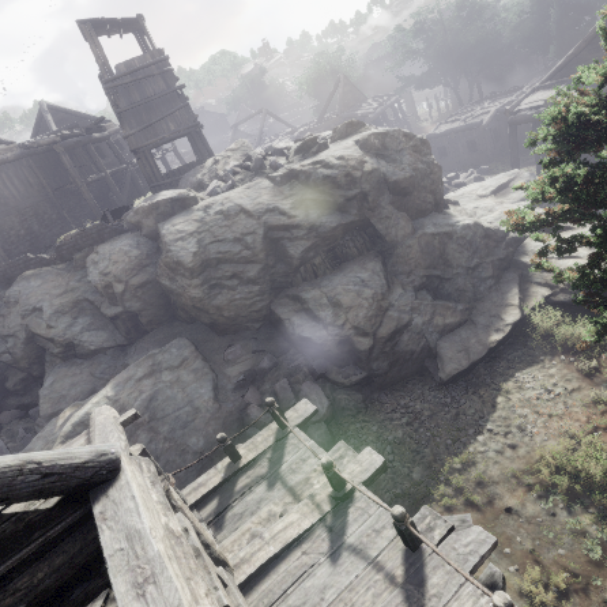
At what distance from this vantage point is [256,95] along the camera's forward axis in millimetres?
75166

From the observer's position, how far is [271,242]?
14381mm

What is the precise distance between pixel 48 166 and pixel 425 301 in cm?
2339

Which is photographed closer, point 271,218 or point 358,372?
point 358,372

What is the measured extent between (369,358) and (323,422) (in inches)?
86.5

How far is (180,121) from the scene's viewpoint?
21.8 meters

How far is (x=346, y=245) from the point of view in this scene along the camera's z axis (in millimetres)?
14527

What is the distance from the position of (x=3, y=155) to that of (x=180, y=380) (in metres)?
18.2

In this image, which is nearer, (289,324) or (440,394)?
(440,394)

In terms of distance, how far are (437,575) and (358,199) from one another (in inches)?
427

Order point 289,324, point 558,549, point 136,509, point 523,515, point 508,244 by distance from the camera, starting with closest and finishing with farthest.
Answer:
point 136,509, point 558,549, point 523,515, point 289,324, point 508,244

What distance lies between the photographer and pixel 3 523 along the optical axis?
4.35 m

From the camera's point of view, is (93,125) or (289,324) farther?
(93,125)

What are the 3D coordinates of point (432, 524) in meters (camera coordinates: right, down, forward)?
(1.80, 3.05, 6.38)

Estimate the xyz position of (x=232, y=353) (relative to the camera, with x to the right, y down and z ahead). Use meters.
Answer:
(-2.32, 1.55, 14.50)

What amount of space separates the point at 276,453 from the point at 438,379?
226 inches

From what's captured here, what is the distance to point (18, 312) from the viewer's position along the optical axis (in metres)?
18.0

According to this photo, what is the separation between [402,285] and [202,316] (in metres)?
6.72

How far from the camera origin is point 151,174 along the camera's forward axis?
22.3m

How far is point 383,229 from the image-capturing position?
1459cm

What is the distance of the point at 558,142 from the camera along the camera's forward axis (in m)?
8.31

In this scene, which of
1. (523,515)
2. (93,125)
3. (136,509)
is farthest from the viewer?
(93,125)

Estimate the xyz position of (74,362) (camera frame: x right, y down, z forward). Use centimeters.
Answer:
(-853, 212, 1668)
